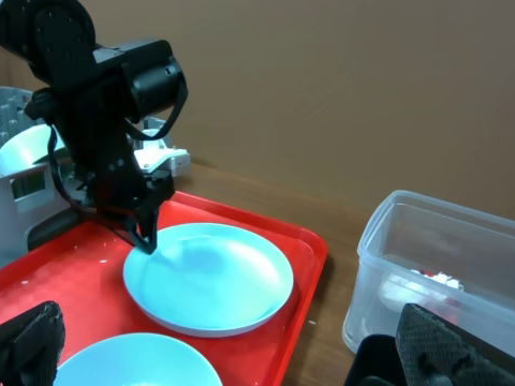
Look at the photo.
Q: Should the end effector go left or right so it's aligned with the plate near (210, 285)?
A: Left.
Q: If we only count the gripper's forward direction, how far is the plate near (210, 285) from the fingertips? Measure in inches.
A: 9.2 inches.
